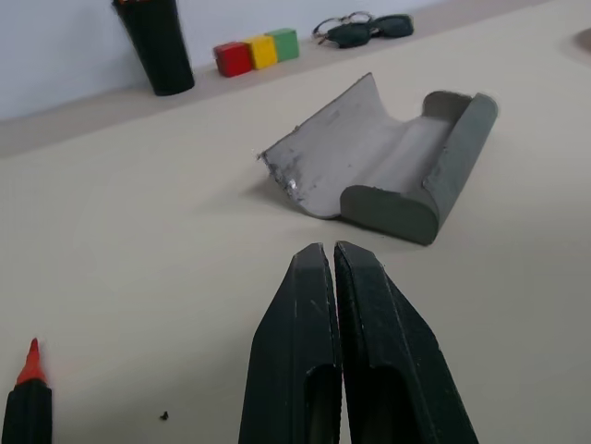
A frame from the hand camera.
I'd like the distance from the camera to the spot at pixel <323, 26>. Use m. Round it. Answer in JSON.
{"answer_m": 0.65}
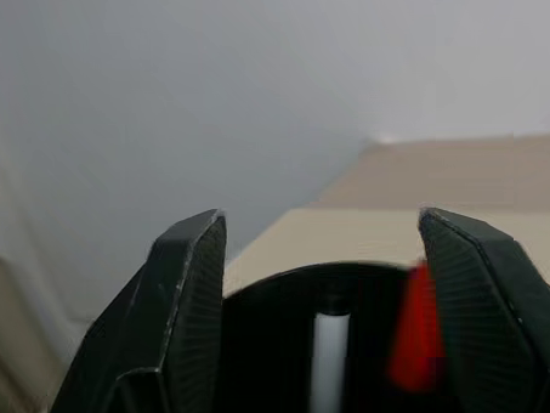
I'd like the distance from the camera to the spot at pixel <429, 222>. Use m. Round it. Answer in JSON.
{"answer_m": 0.10}
